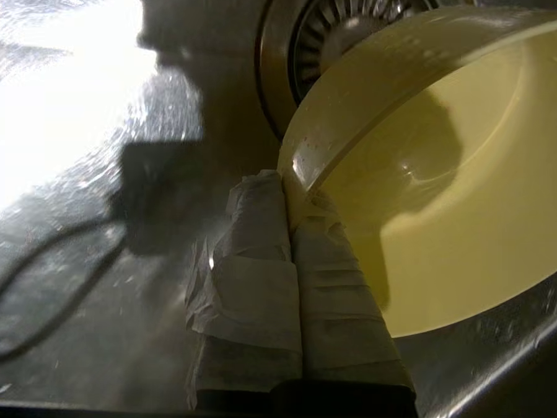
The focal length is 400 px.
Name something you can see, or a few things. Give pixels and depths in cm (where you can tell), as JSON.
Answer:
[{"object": "yellow-green bowl", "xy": [471, 191]}, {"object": "round strainer drain", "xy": [342, 24], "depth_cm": 20.9}]

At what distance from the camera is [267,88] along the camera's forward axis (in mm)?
209

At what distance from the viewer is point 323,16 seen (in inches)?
7.94

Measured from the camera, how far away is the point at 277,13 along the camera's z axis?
0.194 metres

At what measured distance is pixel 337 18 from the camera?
8.06 inches

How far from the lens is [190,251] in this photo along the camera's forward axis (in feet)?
0.791
